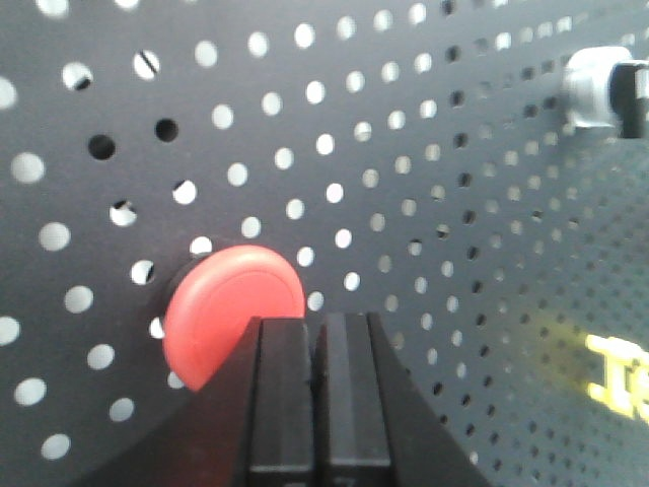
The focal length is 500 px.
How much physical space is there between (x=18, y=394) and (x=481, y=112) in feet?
0.599

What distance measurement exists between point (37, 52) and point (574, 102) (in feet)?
0.738

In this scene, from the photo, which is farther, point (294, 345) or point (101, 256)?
point (101, 256)

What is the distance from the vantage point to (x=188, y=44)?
0.135 m

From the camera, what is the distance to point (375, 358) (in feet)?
0.303

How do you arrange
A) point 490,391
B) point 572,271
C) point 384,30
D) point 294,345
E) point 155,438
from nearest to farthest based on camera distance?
point 155,438
point 294,345
point 384,30
point 490,391
point 572,271

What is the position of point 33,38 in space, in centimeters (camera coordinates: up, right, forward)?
(4.2, -6.5, 11.7)

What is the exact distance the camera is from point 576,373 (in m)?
0.283

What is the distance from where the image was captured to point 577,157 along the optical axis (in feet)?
0.828

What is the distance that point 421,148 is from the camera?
186 mm

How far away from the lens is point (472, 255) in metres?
0.215

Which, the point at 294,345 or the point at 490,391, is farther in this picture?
the point at 490,391

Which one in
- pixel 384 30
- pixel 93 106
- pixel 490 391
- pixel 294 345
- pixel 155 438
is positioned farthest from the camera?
pixel 490 391

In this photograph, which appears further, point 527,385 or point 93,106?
point 527,385

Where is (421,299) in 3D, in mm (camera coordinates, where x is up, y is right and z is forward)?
(-31, 43, 197)

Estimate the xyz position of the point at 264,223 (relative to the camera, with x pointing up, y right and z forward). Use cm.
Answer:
(-0.1, -1.5, 15.5)

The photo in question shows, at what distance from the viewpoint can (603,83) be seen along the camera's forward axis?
0.223 metres

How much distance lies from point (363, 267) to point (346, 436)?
0.107 metres

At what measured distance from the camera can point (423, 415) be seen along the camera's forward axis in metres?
0.077

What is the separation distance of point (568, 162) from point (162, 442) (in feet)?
0.784

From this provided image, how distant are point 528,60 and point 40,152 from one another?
19.2 centimetres

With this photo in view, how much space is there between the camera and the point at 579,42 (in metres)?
0.240

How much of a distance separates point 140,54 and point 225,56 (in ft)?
0.076
